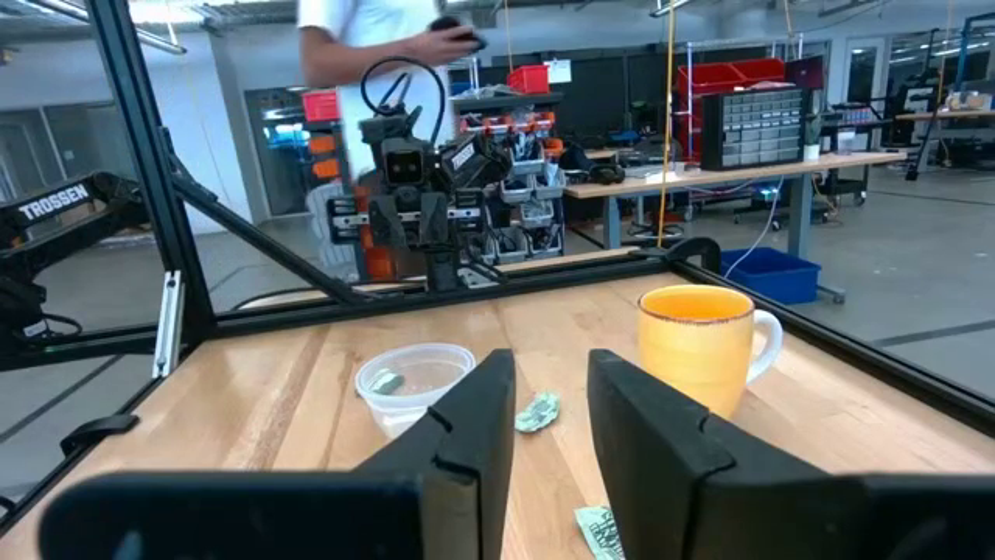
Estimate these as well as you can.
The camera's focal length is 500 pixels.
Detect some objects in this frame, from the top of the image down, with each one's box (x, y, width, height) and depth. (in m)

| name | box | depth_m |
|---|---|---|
| red plastic bin | [678, 62, 67, 34] | 3.188 |
| red plastic bin | [508, 65, 42, 28] | 2.608 |
| black drawer organizer | [701, 87, 111, 84] | 2.748 |
| clear plastic container | [836, 128, 21, 28] | 3.116 |
| blue plastic bin | [721, 247, 100, 58] | 2.864 |
| yellow mug | [637, 285, 147, 133] | 0.367 |
| clear plastic container | [354, 344, 122, 95] | 0.489 |
| crumpled banknote | [370, 370, 34, 25] | 0.467 |
| crumpled banknote | [515, 392, 45, 40] | 0.454 |

